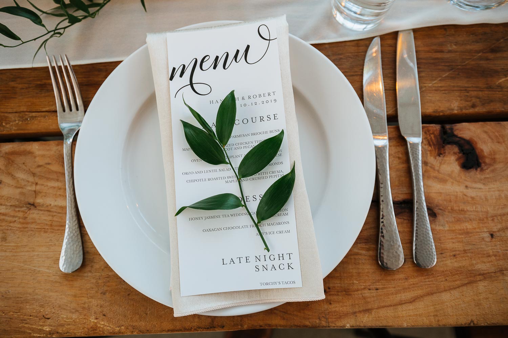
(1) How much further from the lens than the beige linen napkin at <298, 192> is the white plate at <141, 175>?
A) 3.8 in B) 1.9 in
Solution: B)
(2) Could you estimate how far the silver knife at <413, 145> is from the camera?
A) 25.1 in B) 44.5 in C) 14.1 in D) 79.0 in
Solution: C)
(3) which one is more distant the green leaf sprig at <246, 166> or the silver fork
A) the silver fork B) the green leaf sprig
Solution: A)
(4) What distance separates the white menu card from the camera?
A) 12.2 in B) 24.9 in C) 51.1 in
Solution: A)
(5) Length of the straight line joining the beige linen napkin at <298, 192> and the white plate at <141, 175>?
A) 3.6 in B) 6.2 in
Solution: B)
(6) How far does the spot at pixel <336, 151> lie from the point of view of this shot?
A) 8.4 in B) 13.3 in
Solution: B)
